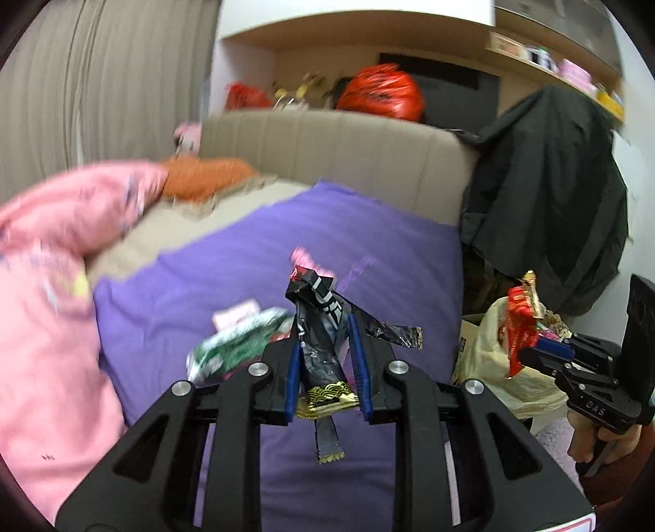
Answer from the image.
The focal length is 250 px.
The camera sees pixel (509,260) at a depth of 59.8 centimetres.
Checking pixel (195,196) against pixel (226,74), the farther from the camera turns out to be pixel (226,74).
Looking at pixel (165,353) and pixel (309,265), the camera sits closer to pixel (165,353).
The extra depth of pixel (283,288) over pixel (514,363) is 29.6 centimetres.
The straight-line distance between pixel (283,288) and pixel (509,260) is 64.8 centimetres.
